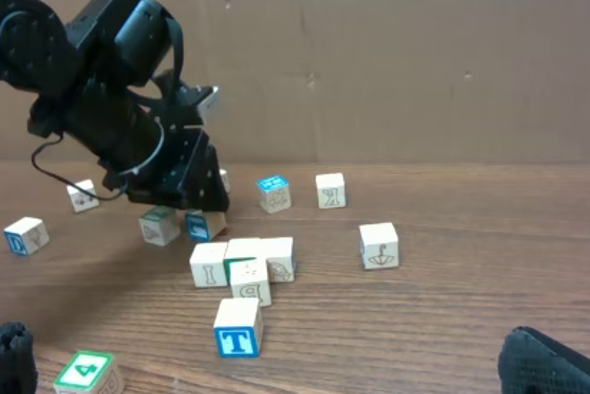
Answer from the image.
A grasp on the pale cube at pixel (26, 232) requires a jaw opening of about 0.04 metres.
